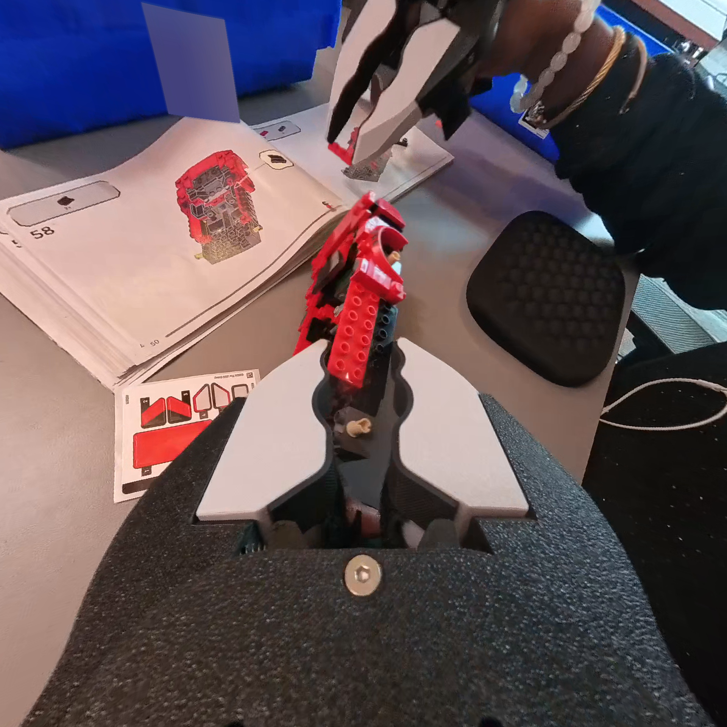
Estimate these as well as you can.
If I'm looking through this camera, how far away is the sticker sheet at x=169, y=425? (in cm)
around 14.7 cm

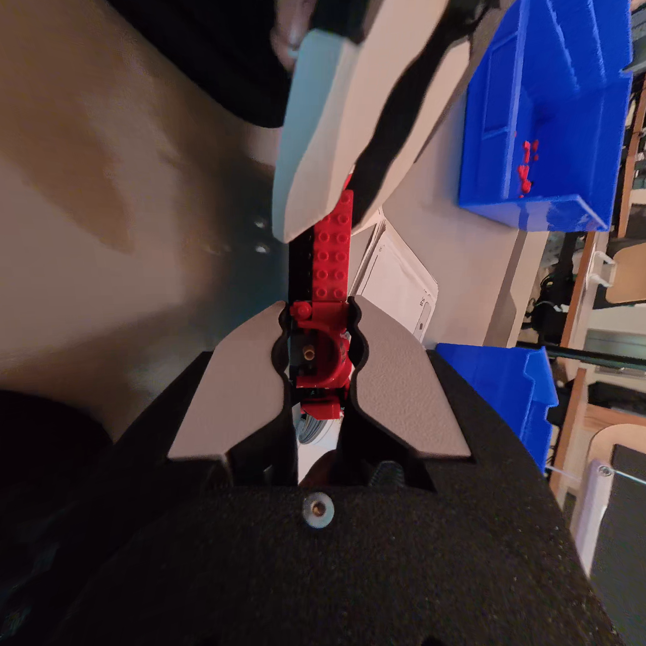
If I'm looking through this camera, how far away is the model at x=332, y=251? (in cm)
around 11.8 cm

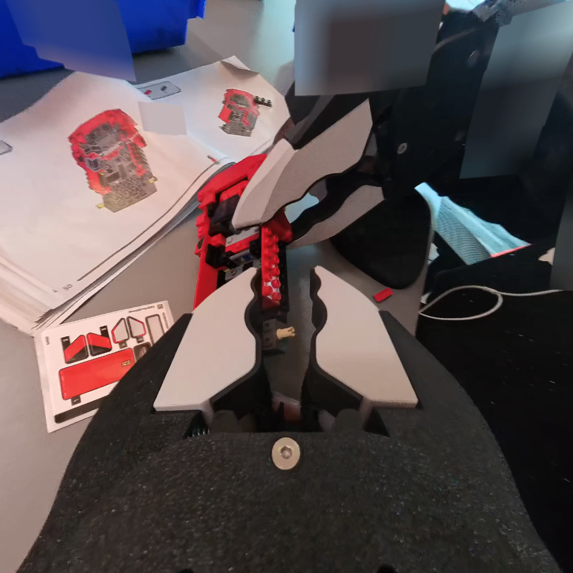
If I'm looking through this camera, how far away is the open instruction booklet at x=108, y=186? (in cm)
around 17.5 cm

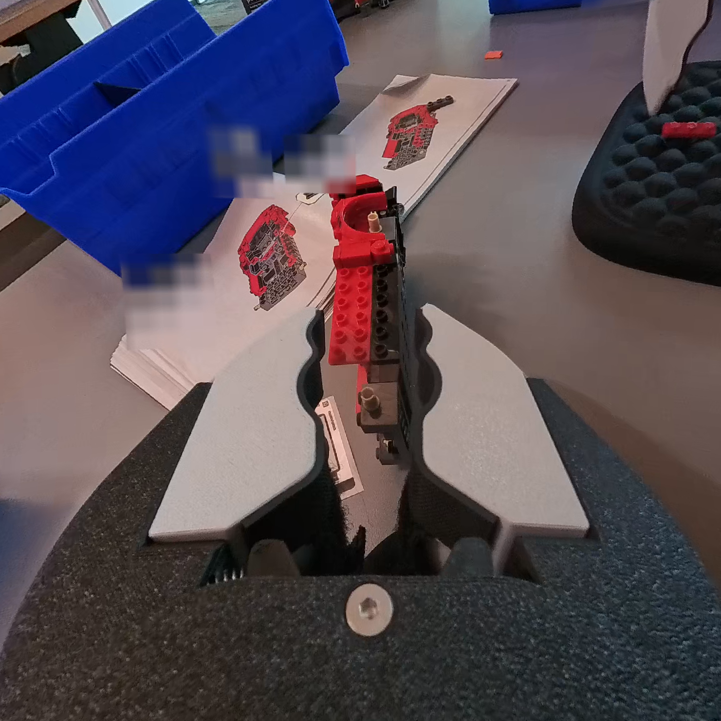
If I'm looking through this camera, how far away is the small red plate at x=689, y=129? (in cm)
around 20.4 cm

